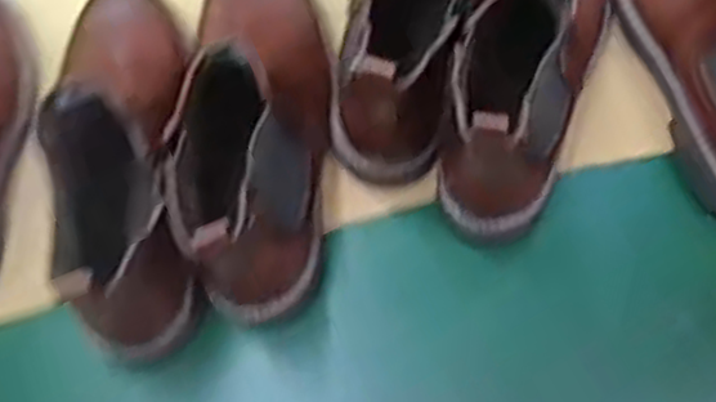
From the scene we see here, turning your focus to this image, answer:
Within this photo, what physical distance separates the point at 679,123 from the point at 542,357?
185mm

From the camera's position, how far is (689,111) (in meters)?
0.606

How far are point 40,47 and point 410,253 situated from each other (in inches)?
12.28

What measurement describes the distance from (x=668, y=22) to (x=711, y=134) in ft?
0.286

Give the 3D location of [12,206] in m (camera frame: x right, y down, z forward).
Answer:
(-0.233, 0.003, 0.646)

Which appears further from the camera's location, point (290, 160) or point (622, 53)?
point (622, 53)

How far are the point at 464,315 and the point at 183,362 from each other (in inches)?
7.44

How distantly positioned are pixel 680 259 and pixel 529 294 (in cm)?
10.6

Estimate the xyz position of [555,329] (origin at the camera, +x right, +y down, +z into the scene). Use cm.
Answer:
(13.6, 8.7, 64.0)

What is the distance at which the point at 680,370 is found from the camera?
62.7cm

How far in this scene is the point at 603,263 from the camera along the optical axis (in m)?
0.638

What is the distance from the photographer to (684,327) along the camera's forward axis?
629 millimetres

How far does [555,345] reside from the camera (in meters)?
0.639

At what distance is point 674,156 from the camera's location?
0.642 meters

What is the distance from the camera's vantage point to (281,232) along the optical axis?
1.901ft

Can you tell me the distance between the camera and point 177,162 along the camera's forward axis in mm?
507

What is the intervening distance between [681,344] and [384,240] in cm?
21.3

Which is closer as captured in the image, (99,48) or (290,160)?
(290,160)

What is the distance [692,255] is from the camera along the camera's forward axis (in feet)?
2.065

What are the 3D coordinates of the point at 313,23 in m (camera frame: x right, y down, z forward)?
(-0.031, -0.126, 0.653)
